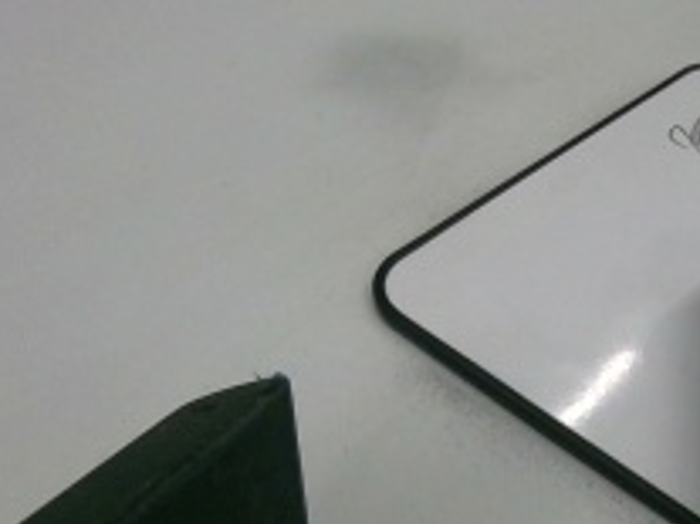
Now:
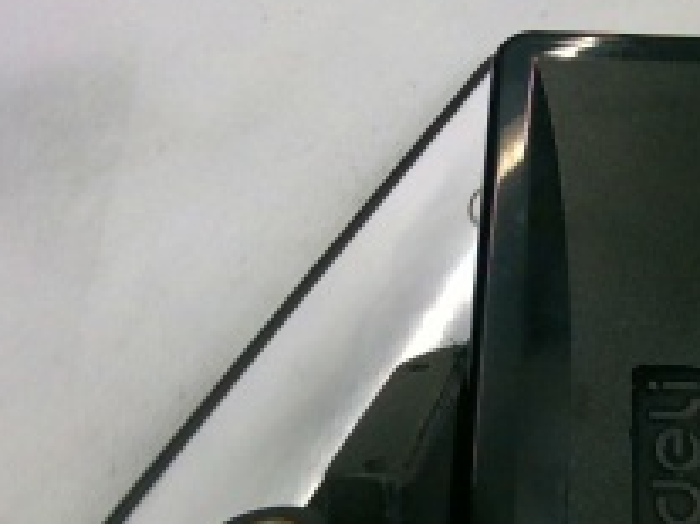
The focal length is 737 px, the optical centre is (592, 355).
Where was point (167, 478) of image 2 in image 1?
[468, 220]
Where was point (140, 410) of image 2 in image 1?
[451, 193]
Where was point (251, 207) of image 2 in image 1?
[527, 116]
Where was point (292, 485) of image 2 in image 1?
[544, 237]
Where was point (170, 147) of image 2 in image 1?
[480, 81]
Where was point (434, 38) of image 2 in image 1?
[650, 57]
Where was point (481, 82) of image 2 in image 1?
[681, 78]
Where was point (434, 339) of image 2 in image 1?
[640, 189]
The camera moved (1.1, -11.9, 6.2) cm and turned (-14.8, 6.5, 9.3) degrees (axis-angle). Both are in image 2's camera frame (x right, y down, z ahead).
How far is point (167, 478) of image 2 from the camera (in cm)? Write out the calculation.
Match in image 1: (468, 220)
Lens distortion: small
Corrected for the turn = (468, 220) rotated by (14.8, -6.5, -9.3) degrees = (326, 35)
Disparity in y = 35 − 478 = -443 px
Pixels from centre = 35 − 355 = -320 px
Depth = (focal length × move down − pixels from centre × move ahead) ÷ disparity = (737 × (-11.9) − (-320) × 6.2) ÷ (-443) = (-8770.3 − (-1984)) ÷ (-443) = -6786.3 ÷ (-443) = 15.3 cm
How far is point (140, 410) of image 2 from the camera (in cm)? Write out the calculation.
Match in image 1: (451, 193)
Lens distortion: small
Corrected for the turn = (451, 193) rotated by (14.8, -6.5, -9.3) degrees = (299, 5)
Disparity in y = 5 − 410 = -405 px
Pixels from centre = 5 − 355 = -350 px
Depth = (focal length × move down − pixels from centre × move ahead) ÷ disparity = (737 × (-11.9) − (-350) × 6.2) ÷ (-405) = (-8770.3 − (-2170)) ÷ (-405) = -6600.3 ÷ (-405) = 16.3 cm
